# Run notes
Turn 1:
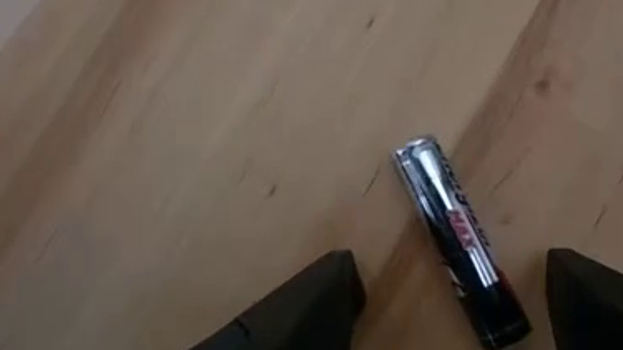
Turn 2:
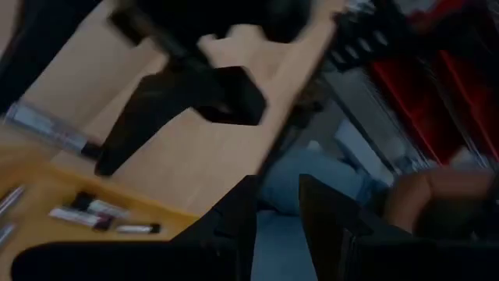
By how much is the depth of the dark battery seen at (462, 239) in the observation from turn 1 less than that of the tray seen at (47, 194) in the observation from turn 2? 11.8 cm
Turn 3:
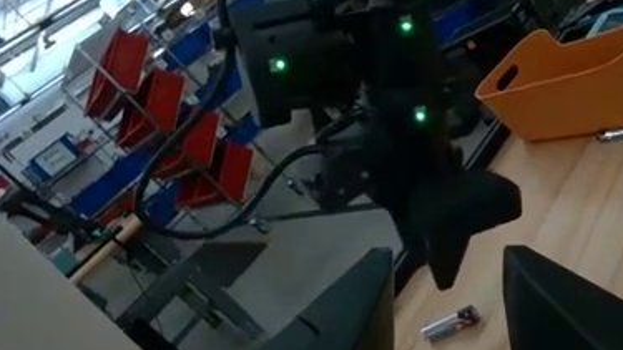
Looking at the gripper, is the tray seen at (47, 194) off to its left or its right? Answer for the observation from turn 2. Left
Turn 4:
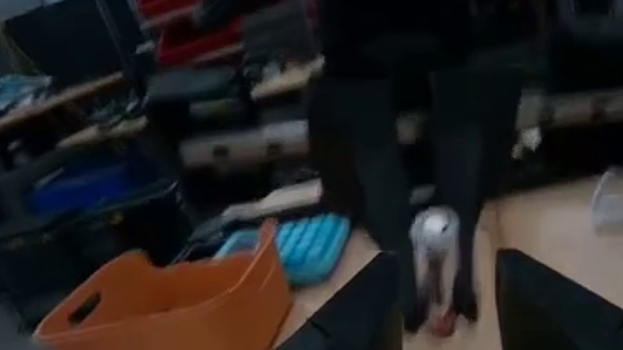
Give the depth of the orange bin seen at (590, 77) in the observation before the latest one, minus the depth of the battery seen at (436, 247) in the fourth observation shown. 35.5 cm
